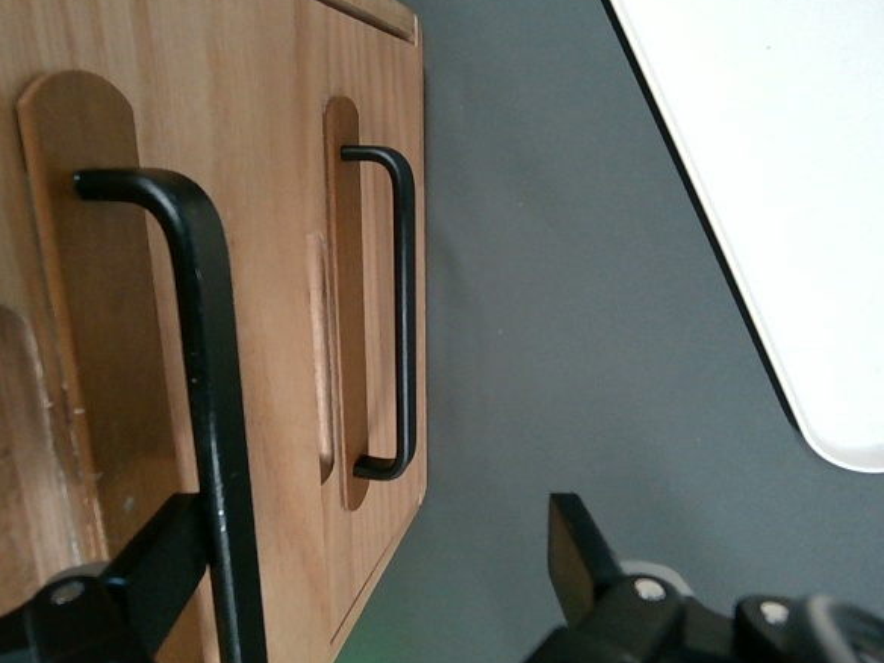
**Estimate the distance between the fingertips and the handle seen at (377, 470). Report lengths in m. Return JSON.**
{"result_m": 0.151}

